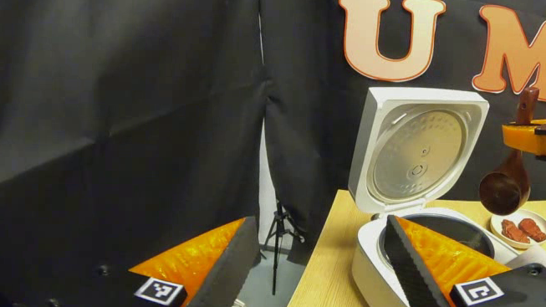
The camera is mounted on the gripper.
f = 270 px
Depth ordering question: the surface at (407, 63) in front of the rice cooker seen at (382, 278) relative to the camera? No.
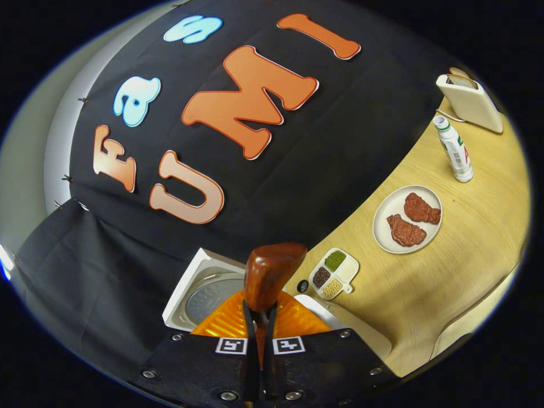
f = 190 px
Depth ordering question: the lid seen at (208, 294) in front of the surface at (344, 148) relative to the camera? Yes.
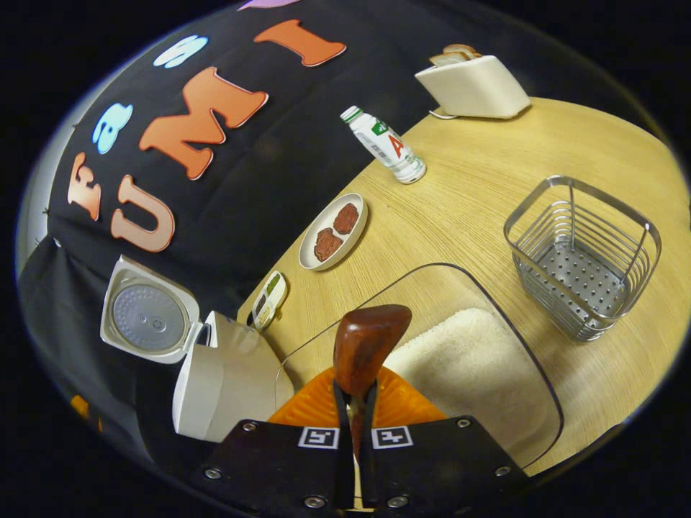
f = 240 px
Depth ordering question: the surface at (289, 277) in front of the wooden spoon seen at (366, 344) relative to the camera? No.
